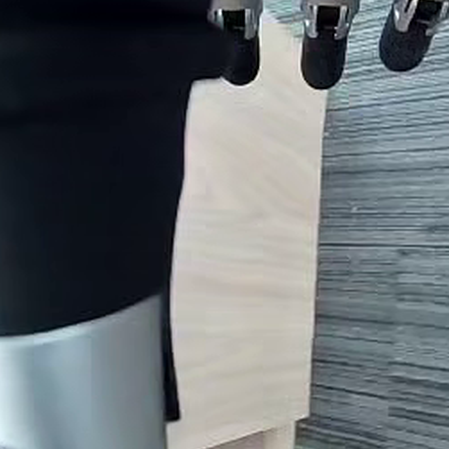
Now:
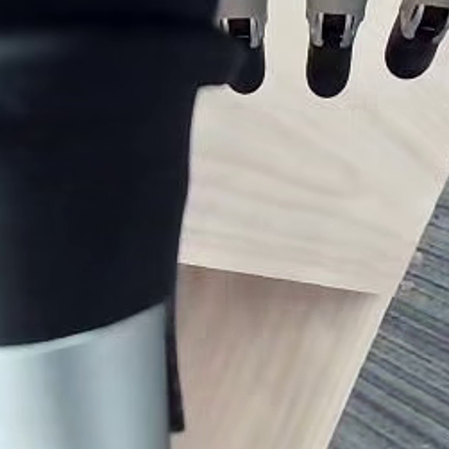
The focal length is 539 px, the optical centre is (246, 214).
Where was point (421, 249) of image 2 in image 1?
[308, 358]
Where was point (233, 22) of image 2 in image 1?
on the gripper
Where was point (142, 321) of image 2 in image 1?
on the gripper
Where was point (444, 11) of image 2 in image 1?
on the gripper
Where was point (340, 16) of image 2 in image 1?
on the gripper
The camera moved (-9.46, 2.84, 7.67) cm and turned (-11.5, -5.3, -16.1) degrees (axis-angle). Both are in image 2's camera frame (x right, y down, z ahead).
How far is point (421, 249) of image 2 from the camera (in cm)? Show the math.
In image 1: (308, 358)
Lens distortion: small
Corrected for the turn = (308, 358) rotated by (11.5, 5.3, 16.1) degrees = (329, 267)
Shift in x = 329 - 421 = -92 px
Pixels from centre = 329 - 246 = 83 px
Depth = (focal length × move right - pixels from centre × move ahead) / shift = (539 × (-9.46) - 83 × 7.67) / (-92) = (-5098.94 - 636.61) / (-92) = -5735.55 / (-92) = 62.3 cm
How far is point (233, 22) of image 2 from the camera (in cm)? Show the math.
In image 1: it moves with the camera, so can't triangulate
Depth ≈ 14.1 cm
